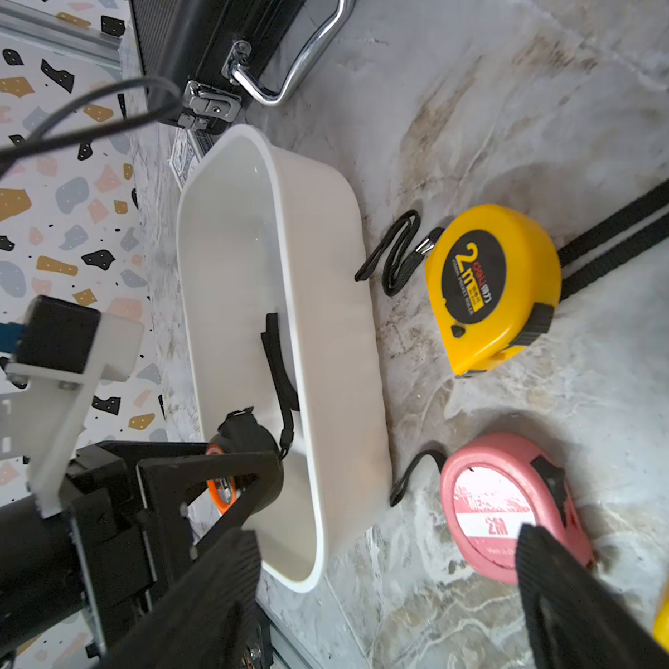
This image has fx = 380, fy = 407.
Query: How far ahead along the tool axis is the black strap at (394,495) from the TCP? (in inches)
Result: 4.1 inches.
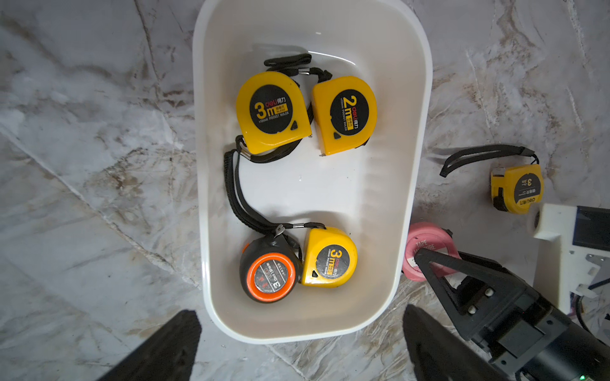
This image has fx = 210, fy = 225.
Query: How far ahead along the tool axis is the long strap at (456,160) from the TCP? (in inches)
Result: 7.1 inches.
